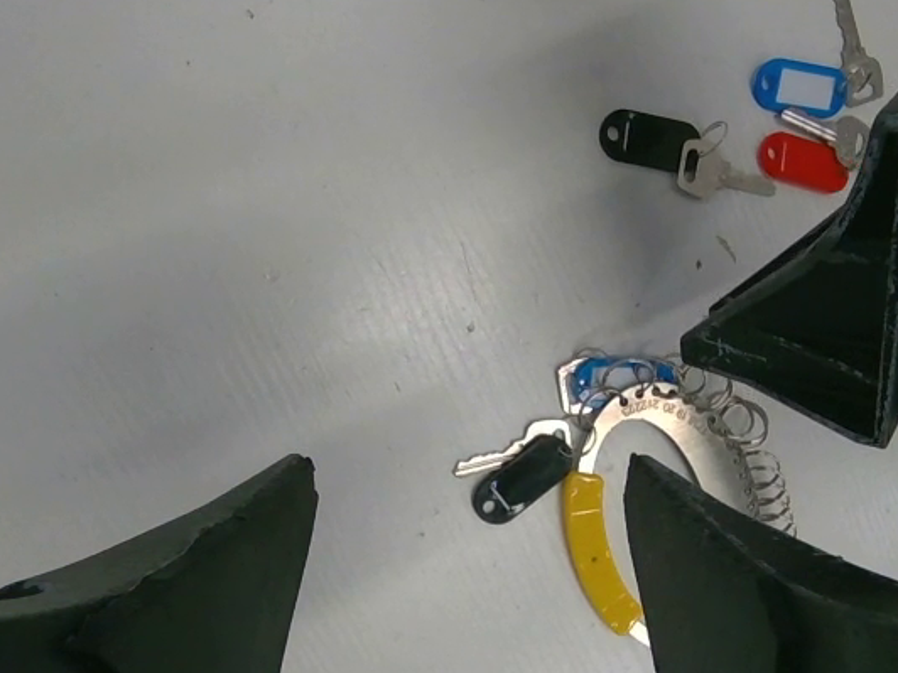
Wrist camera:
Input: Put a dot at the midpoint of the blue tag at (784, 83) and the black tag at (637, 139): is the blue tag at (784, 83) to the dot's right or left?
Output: right
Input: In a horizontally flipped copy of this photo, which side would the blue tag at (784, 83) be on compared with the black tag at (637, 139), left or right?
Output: left
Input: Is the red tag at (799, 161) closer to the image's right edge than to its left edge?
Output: yes
